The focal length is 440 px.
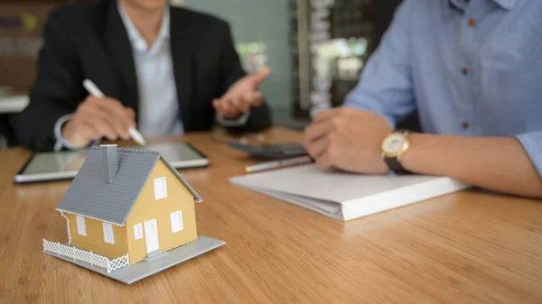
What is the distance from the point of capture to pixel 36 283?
1.26 ft

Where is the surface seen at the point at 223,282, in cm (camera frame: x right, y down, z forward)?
(-4, 11, 37)

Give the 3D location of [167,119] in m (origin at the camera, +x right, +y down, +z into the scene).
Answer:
(-0.37, -0.12, 1.60)

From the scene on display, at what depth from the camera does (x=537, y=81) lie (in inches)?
33.4

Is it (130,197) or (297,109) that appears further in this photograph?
(297,109)

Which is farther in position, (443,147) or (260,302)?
(443,147)

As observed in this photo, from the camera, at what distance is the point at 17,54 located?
12.2 ft

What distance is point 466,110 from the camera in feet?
3.21

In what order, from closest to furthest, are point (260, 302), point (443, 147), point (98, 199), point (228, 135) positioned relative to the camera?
point (260, 302) → point (98, 199) → point (443, 147) → point (228, 135)

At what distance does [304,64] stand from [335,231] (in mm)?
3149

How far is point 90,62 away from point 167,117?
316 millimetres

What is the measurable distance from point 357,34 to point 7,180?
2525 mm

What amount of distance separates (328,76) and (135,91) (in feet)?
6.85

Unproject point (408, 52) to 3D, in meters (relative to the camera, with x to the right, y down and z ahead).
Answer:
(0.34, -0.24, 1.09)

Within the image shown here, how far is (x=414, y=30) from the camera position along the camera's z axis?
3.46ft

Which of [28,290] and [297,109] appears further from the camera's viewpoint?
[297,109]

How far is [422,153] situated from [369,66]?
539 mm

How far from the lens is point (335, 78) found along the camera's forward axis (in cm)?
322

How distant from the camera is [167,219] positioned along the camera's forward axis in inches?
16.1

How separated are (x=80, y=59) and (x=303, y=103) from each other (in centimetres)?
231

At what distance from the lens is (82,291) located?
0.36 m

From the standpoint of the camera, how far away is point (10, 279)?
1.30ft

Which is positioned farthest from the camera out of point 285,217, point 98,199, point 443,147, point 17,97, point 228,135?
point 17,97
